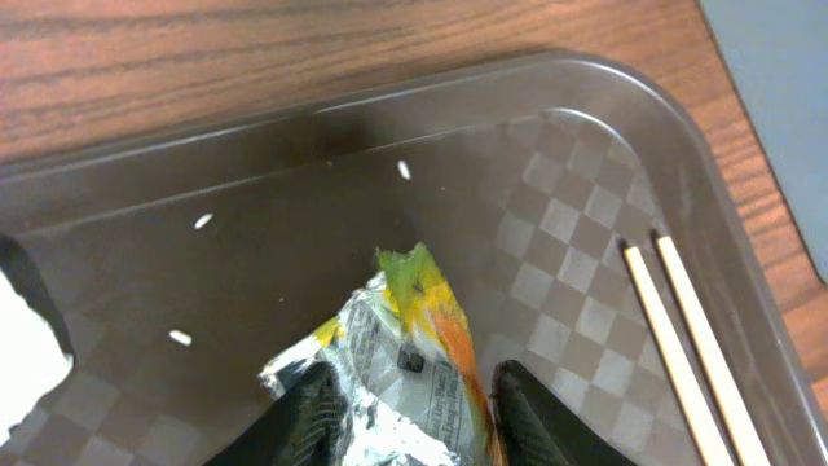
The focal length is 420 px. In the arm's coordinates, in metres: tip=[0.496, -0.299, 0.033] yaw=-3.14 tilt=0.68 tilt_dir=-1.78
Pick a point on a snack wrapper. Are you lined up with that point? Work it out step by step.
Snack wrapper: pixel (395, 341)
Going straight down, the gripper lands at: (413, 381)
Offset right in the image ≈ -0.006 m
Offset up in the image ≈ 0.010 m
Image right, in the arm's axes = (cos(yaw), sin(yaw)) = (cos(-3.14), sin(-3.14)) = (-1.000, -0.002)
Image up, in the arm's axes = (-sin(yaw), cos(yaw)) = (0.002, -1.000)
Move = offset right × image right + offset up × image up = -0.006 × (-1.000, -0.002) + 0.010 × (0.002, -1.000) = (0.006, -0.010) m
Target = tip + move = (0.496, -0.299) + (0.006, -0.010) = (0.502, -0.309) m
Length of the move = √(0.006² + (-0.010)²) = 0.012 m
Lined up (within 0.02 m)? 0.012 < 0.02, so yes
